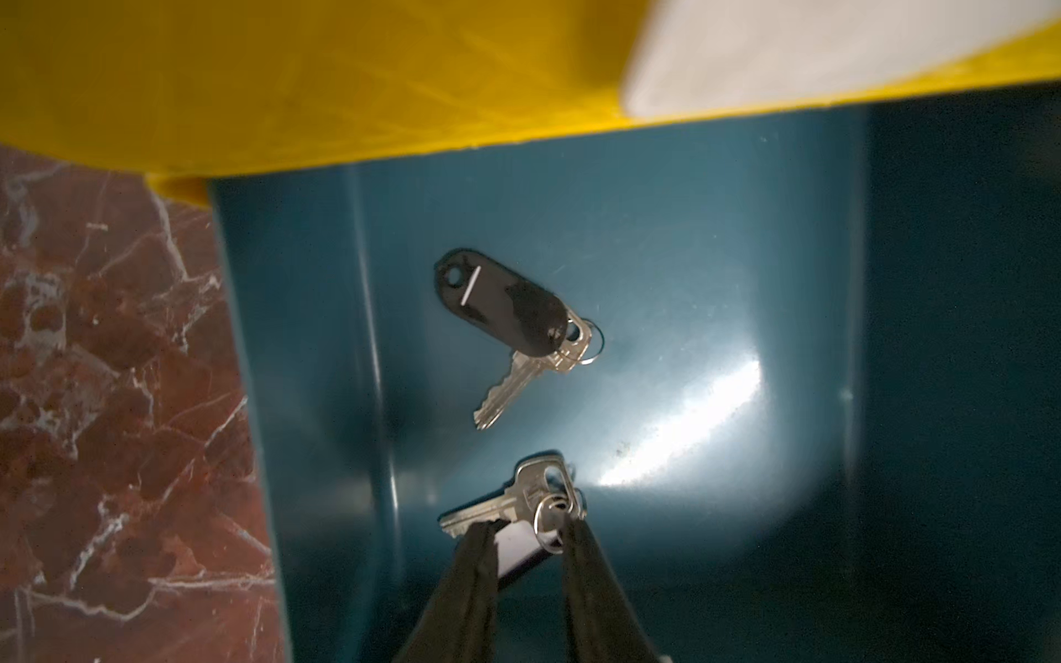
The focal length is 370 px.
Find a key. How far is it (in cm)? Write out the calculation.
Position in the image: (528, 367)
Edge pixels: (473, 415), (589, 324)
Size in pixels = √((589 − 473)² + (415 − 324)²) = 147 px
Physical size ≈ 5.3 cm
Distance = focal length × physical size / size in pixels = 370 × 5.3 / 147 = 13.3 cm
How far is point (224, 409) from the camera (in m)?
0.217
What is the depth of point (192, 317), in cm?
21.5
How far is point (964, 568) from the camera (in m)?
0.113
